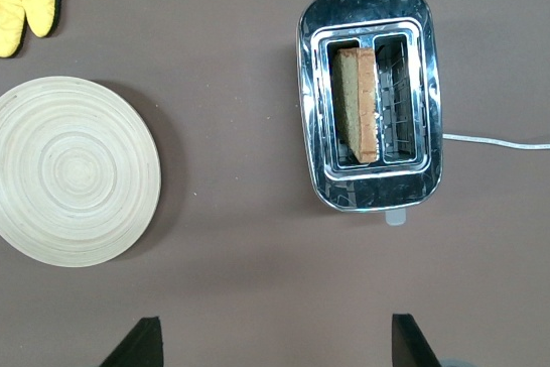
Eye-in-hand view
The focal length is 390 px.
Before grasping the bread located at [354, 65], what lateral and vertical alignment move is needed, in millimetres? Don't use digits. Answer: Right by sixty-four millimetres, up by one hundred forty-eight millimetres
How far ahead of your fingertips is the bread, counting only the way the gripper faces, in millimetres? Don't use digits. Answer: Two hundred forty-four millimetres
